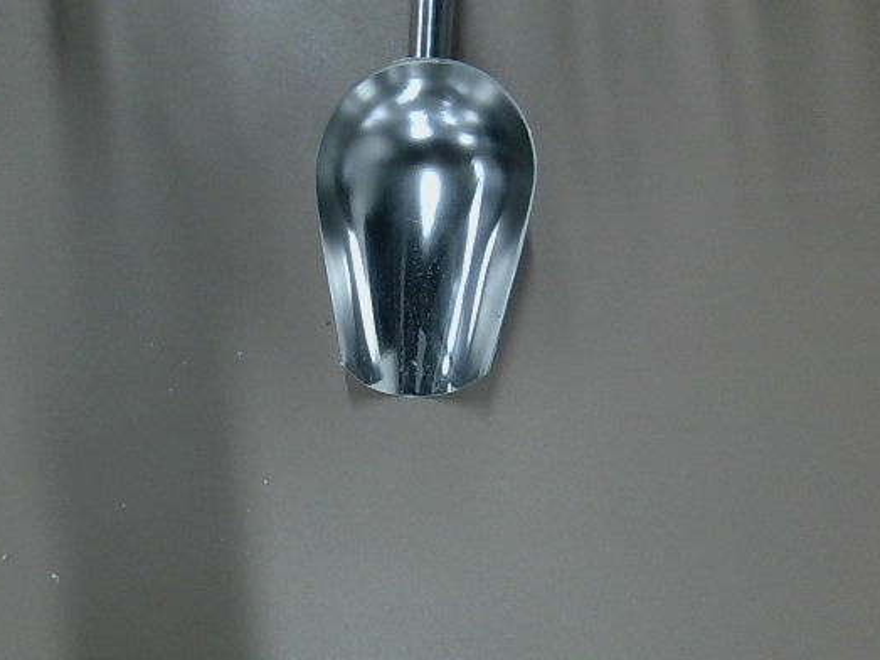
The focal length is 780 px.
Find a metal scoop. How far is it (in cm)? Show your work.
Pixel: (424, 219)
Endpoints: (317, 198), (532, 198)
Size in pixels = 532 - 317 = 215 px
True size ≈ 9.4 cm
Distance from the camera = focal length × true size / size in pixels = 780 × 9.4 / 215 = 34.1 cm
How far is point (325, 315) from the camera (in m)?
0.377
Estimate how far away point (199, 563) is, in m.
0.378
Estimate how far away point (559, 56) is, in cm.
37.2
